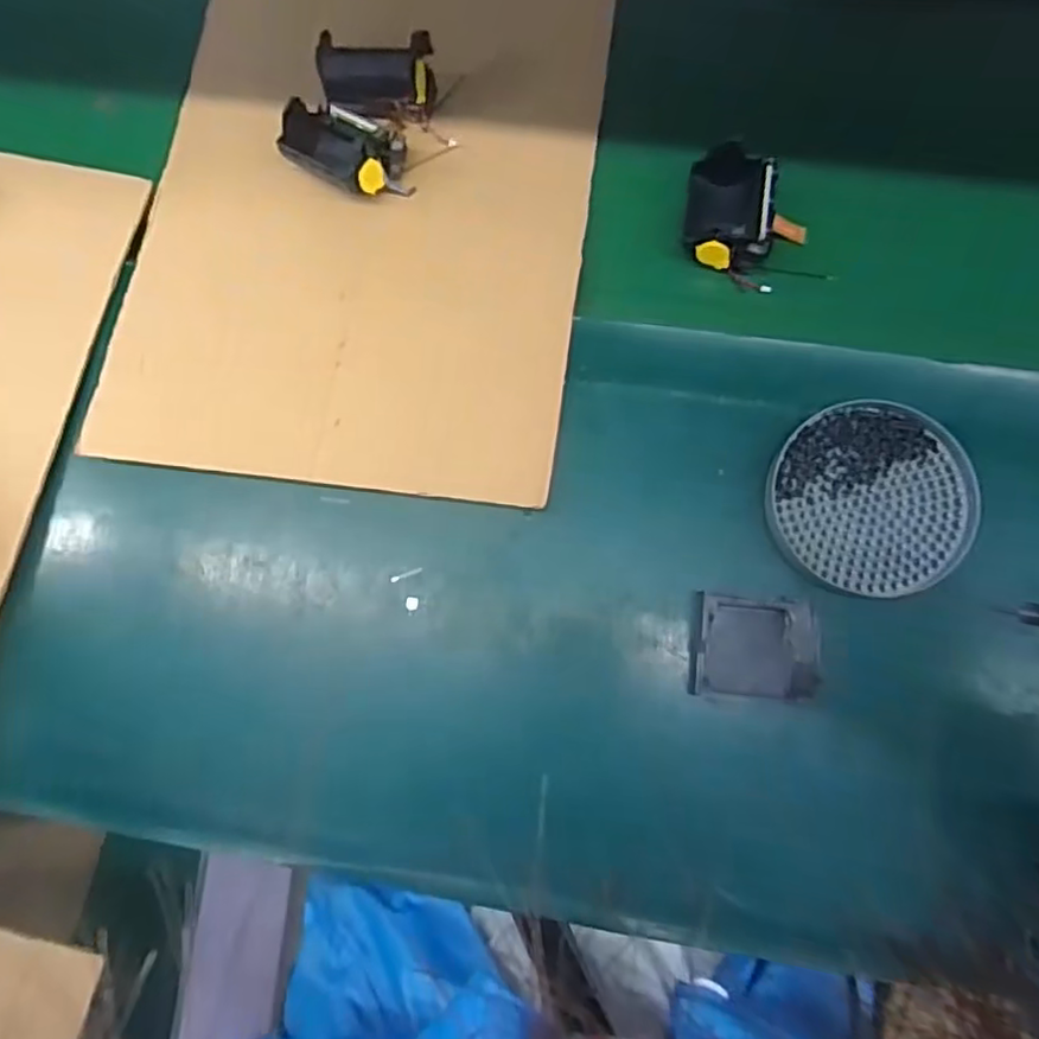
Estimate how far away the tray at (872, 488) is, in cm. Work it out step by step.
Edge pixels: (764, 500), (980, 500)
Physical size ≈ 12.7 cm
Size in the image = 980 - 764 = 216 px
Focal length ≈ 720 px
Distance from the camera = focal length · physical size / size in the image = 720 · 12.7 / 216 = 42.3 cm
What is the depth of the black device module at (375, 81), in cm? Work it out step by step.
Edge pixels: (318, 76), (434, 76)
Physical size ≈ 7.9 cm
Size in the image = 434 - 318 = 116 px
Distance from the camera = focal length · physical size / size in the image = 720 · 7.9 / 116 = 49.0 cm
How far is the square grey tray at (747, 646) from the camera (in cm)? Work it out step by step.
Edge pixels: (691, 646), (820, 646)
Physical size ≈ 7.5 cm
Size in the image = 820 - 691 = 129 px
Distance from the camera = focal length · physical size / size in the image = 720 · 7.5 / 129 = 41.9 cm
